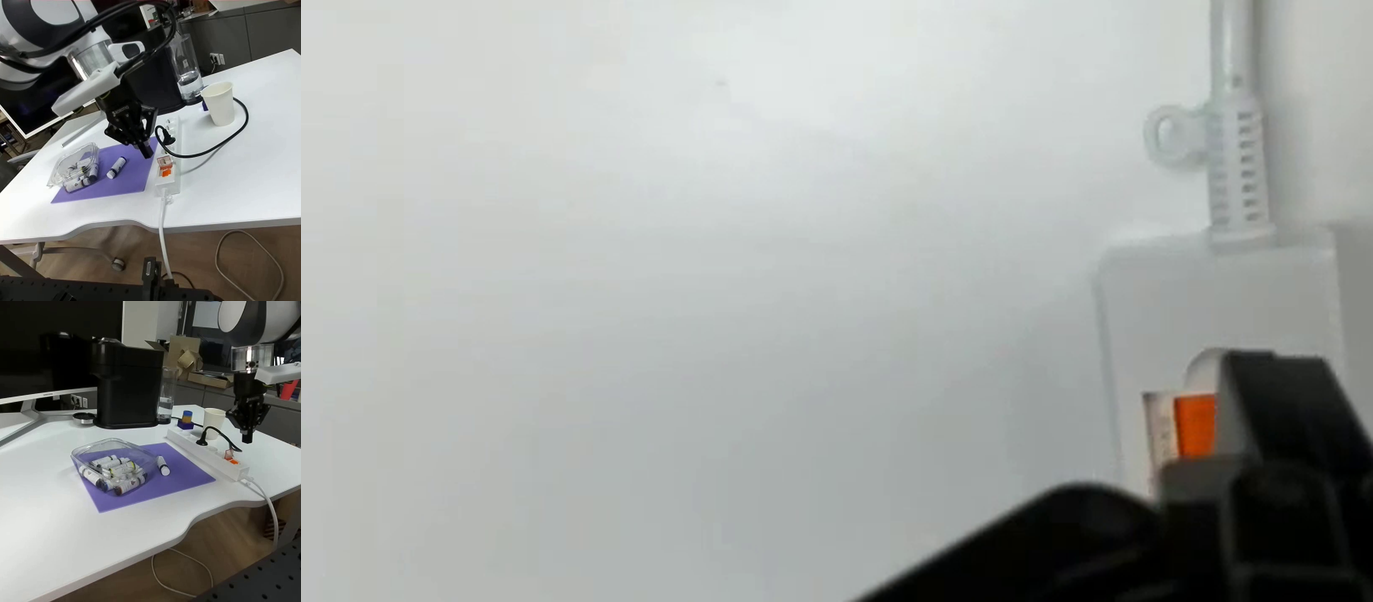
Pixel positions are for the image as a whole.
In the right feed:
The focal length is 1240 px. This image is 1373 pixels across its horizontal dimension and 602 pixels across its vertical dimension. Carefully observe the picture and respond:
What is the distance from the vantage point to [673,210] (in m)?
0.30

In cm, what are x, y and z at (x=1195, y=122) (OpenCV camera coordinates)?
(7.4, -3.7, 24.7)

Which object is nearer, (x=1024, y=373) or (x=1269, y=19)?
(x=1269, y=19)

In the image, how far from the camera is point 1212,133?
242mm

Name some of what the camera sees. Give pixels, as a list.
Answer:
- switch (1195, 425)

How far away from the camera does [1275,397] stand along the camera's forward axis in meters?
0.15

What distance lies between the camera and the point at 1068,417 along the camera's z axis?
284mm

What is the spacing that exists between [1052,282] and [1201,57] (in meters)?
0.06

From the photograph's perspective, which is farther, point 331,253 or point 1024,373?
point 331,253

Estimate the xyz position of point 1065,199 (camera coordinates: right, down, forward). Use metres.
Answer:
(0.051, -0.023, 0.275)

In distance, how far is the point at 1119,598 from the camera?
11.4 centimetres

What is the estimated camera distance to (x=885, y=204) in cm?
28.9

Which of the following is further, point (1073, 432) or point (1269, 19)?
point (1073, 432)

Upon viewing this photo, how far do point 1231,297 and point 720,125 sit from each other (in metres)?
0.13

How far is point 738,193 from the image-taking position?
299 millimetres

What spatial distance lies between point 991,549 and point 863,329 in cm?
18.2

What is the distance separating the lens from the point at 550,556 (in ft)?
1.09

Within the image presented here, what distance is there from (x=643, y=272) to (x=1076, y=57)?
0.12 metres
